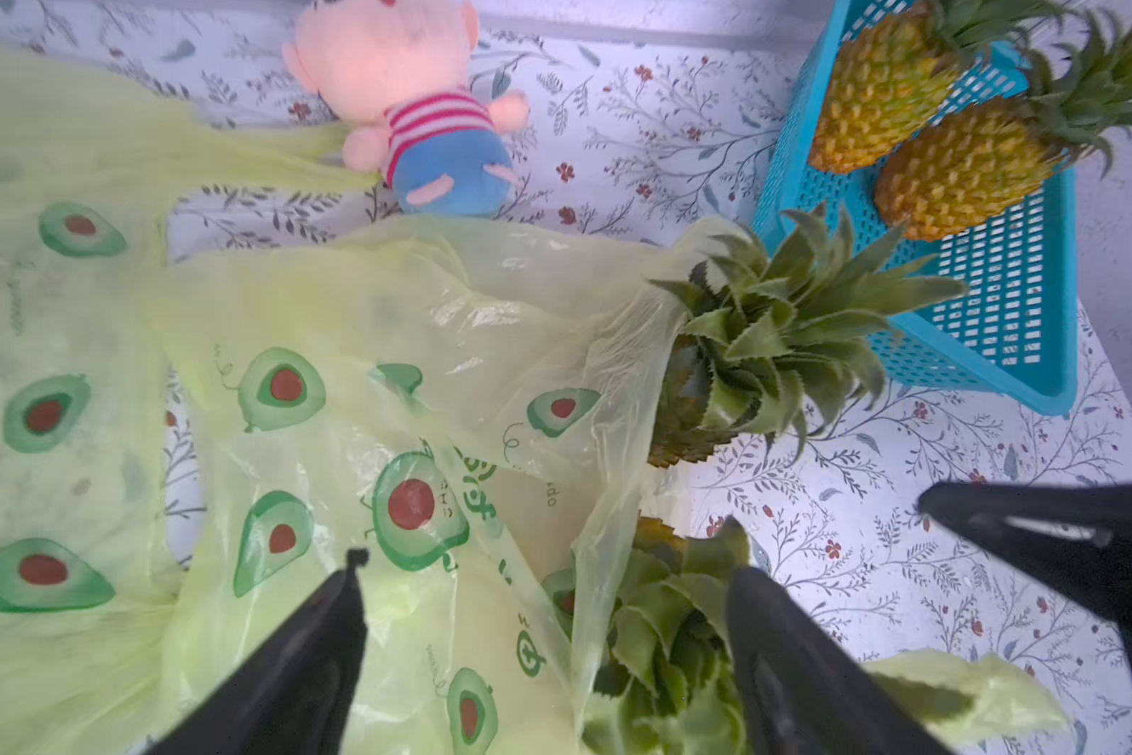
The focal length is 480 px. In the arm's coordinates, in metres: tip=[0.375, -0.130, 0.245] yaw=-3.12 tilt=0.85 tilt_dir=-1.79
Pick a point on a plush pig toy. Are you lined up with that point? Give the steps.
Plush pig toy: pixel (385, 44)
Going straight down, the gripper lands at: (465, 534)
Gap right in the image ≈ -0.070 m
Gap up in the image ≈ 0.250 m
Image right, in the arm's axes = (cos(yaw), sin(yaw)) = (cos(-3.12), sin(-3.12)) = (-1.000, -0.022)
Image up, in the arm's axes = (-sin(yaw), cos(yaw)) = (0.022, -1.000)
Move = gap right × image right + gap up × image up = -0.070 × (-1.000, -0.022) + 0.250 × (0.022, -1.000) = (0.076, -0.248) m
Target = tip + move = (0.375, -0.130) + (0.076, -0.248) = (0.451, -0.378) m
Length of the move = √(0.076² + (-0.248)²) = 0.259 m
Lined up (within 0.02 m)? 0.259 ≥ 0.02, so no
